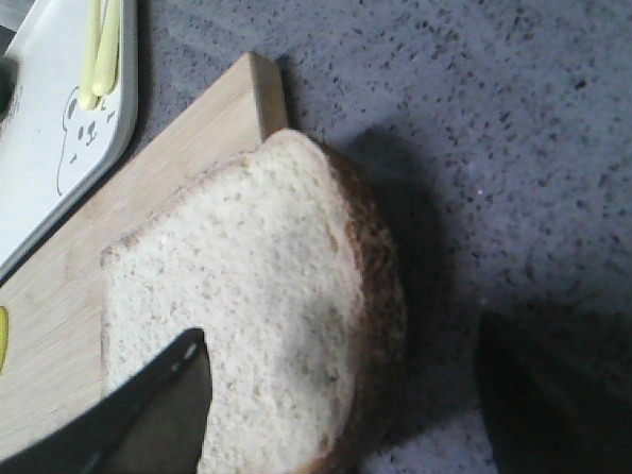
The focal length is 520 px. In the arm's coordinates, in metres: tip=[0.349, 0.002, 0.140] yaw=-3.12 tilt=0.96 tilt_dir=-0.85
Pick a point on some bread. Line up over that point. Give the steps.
Bread: at (268, 255)
Going straight down, the gripper lands at: (376, 362)
Offset right in the picture ≈ -0.035 m
Offset up in the picture ≈ 0.032 m
Picture right, in the arm's axes = (cos(yaw), sin(yaw)) = (cos(-3.12), sin(-3.12)) = (-1.000, -0.022)
Picture up, in the arm's axes = (-sin(yaw), cos(yaw)) = (0.022, -1.000)
Move = offset right × picture right + offset up × picture up = -0.035 × (-1.000, -0.022) + 0.032 × (0.022, -1.000) = (0.036, -0.031) m
Goal = tip + move = (0.349, 0.002) + (0.036, -0.031) = (0.385, -0.029) m
Distance to move = √(0.036² + (-0.031)²) = 0.048 m
Lined up to begin with (within 0.02 m)? 0.048 ≥ 0.02, so no
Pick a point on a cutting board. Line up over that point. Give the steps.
Cutting board: at (53, 298)
Going straight down, the gripper lands at: (376, 362)
Offset right in the picture ≈ -0.251 m
Offset up in the picture ≈ 0.049 m
Picture right, in the arm's axes = (cos(yaw), sin(yaw)) = (cos(-3.12), sin(-3.12)) = (-1.000, -0.022)
Picture up, in the arm's axes = (-sin(yaw), cos(yaw)) = (0.022, -1.000)
Move = offset right × picture right + offset up × picture up = -0.251 × (-1.000, -0.022) + 0.049 × (0.022, -1.000) = (0.252, -0.043) m
Goal = tip + move = (0.349, 0.002) + (0.252, -0.043) = (0.601, -0.041) m
Distance to move = √(0.252² + (-0.043)²) = 0.256 m
Lined up to begin with (within 0.02 m)? 0.256 ≥ 0.02, so no
